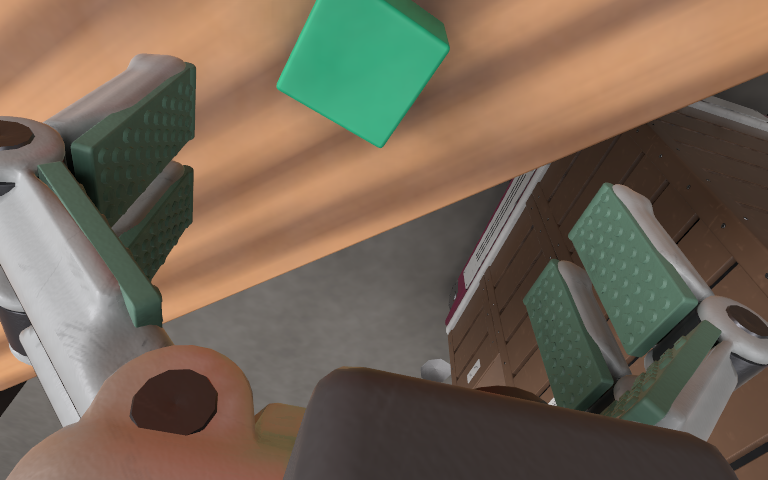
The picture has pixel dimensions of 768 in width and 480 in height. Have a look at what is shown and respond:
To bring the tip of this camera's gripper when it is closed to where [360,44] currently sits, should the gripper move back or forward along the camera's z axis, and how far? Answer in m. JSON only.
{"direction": "forward", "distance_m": 0.032}

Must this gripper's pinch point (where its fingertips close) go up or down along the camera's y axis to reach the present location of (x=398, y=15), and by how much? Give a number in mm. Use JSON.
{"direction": "up", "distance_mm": 68}

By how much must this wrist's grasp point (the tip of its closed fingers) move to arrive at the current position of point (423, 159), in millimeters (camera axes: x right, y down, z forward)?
(19, -30, 100)

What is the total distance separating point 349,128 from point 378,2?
0.049 meters

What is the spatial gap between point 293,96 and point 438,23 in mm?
66

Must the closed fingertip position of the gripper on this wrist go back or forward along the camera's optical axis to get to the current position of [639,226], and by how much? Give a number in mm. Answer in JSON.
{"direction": "back", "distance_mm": 23}

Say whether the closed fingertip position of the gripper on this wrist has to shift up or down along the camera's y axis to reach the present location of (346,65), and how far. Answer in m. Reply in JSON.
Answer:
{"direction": "up", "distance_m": 0.055}

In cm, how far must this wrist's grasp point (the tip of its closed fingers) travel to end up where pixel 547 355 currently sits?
6.6

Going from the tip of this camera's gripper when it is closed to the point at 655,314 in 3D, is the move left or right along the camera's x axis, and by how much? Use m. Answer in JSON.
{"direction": "right", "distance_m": 0.058}

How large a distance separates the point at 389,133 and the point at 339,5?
5.2 cm

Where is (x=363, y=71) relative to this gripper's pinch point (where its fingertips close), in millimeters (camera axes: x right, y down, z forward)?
(-9, -53, 38)

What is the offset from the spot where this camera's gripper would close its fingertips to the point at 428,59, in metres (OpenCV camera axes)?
(0.016, -0.056, 0.034)

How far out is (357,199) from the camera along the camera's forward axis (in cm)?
25.3

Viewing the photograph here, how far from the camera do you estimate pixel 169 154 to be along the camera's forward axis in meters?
0.108

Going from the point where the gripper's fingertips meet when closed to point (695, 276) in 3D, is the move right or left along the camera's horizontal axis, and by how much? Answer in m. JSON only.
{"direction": "right", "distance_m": 0.068}

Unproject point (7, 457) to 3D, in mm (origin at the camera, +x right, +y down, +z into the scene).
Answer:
(-1844, 1065, 2225)

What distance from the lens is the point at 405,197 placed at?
0.251 meters

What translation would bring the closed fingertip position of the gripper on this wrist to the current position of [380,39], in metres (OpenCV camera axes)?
(-0.002, -0.062, 0.030)

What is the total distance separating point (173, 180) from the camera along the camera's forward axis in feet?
0.402

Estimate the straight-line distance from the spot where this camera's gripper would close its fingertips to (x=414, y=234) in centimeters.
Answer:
112.5
